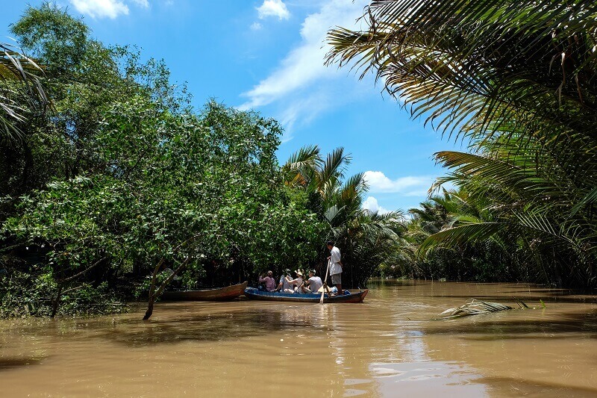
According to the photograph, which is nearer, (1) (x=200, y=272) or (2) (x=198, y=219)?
(2) (x=198, y=219)

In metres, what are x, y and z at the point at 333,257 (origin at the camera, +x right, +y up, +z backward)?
(1.02, -1.71, -14.16)

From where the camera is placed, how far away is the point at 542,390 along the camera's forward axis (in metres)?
3.93

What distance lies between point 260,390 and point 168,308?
9.85 meters

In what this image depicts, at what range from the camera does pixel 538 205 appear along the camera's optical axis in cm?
948

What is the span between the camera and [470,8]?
11.1 feet

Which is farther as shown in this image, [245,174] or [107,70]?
[107,70]

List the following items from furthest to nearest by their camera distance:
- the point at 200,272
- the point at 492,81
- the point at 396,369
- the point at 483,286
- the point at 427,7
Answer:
1. the point at 483,286
2. the point at 200,272
3. the point at 492,81
4. the point at 396,369
5. the point at 427,7

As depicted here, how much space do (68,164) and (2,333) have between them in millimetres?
7735

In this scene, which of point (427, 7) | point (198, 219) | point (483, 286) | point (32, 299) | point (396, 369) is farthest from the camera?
point (483, 286)

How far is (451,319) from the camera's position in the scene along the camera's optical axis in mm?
9047

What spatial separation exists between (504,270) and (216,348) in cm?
2443

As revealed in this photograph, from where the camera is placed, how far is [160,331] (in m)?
8.35

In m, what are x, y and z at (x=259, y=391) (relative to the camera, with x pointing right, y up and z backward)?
(-0.35, -1.70, -4.24)

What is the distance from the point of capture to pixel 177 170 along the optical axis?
8.67 m

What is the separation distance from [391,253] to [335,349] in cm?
1912

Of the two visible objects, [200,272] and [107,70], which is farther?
[107,70]

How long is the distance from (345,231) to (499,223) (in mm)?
9755

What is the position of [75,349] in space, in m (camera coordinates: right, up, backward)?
(-3.09, -2.08, -6.67)

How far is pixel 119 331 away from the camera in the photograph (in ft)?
27.8

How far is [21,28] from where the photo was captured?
55.5ft

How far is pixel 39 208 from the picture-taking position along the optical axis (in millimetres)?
8484

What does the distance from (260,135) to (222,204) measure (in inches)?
83.3
